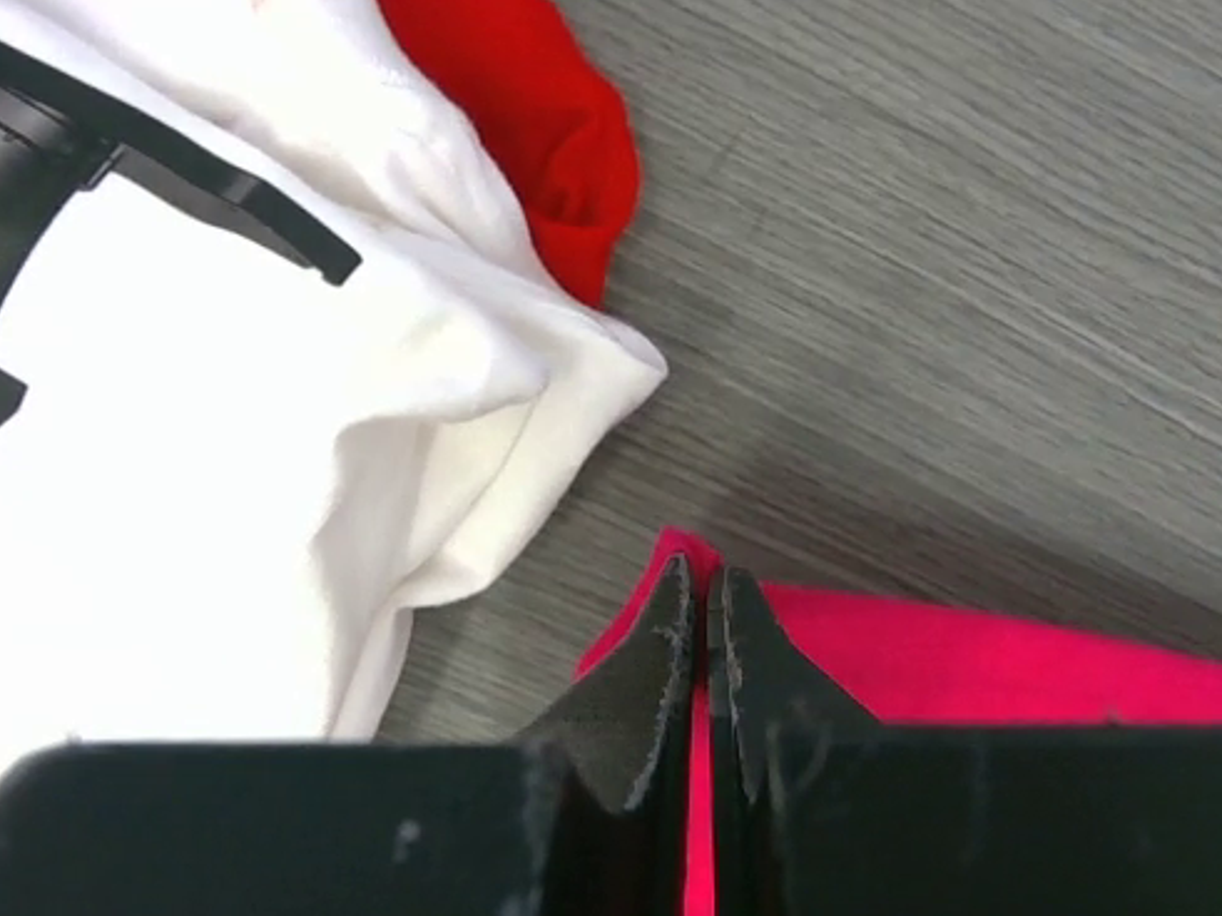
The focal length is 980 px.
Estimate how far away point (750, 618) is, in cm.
12.2
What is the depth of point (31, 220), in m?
0.148
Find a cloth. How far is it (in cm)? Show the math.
Location: (257, 459)
Opposite edges: (13, 374), (663, 374)
Size in the image = 663 − 13 = 650 px
True size ≈ 10.4 cm
Depth = focal length × true size / size in the image = 980 × 10.4 / 650 = 15.7 cm
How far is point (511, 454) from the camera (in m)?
0.178
